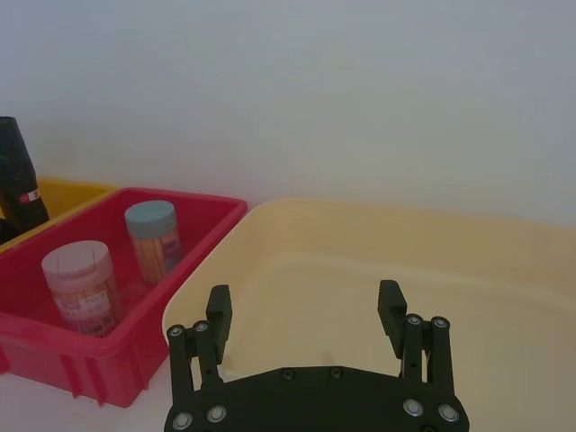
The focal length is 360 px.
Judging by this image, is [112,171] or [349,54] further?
[112,171]

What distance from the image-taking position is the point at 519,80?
1.017 feet

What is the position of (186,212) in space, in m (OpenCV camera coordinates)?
(-0.128, -0.004, 0.439)

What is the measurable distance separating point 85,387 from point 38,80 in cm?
39.1

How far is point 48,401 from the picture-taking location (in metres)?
0.263

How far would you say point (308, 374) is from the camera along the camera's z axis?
0.111m

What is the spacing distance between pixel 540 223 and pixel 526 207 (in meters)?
0.024

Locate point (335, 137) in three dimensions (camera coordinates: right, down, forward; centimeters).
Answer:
(4.9, -8.5, 38.1)

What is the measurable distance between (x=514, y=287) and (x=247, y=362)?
0.269 m

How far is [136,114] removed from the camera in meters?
0.435

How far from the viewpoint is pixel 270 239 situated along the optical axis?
0.398 meters

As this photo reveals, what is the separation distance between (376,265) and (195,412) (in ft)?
1.037

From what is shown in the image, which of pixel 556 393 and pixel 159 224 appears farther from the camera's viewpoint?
pixel 159 224

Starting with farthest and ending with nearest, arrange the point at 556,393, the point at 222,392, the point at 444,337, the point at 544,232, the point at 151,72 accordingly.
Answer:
the point at 151,72
the point at 544,232
the point at 556,393
the point at 444,337
the point at 222,392

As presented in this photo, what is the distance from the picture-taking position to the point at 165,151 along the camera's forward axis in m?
0.446

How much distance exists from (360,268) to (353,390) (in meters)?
0.294

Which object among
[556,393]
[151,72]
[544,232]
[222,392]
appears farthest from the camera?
[151,72]

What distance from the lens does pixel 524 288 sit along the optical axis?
1.136ft

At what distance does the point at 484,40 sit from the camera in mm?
308

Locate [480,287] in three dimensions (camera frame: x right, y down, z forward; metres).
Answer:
(0.191, 0.072, 0.352)

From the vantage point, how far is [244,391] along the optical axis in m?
0.106

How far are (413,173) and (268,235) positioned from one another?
0.169m
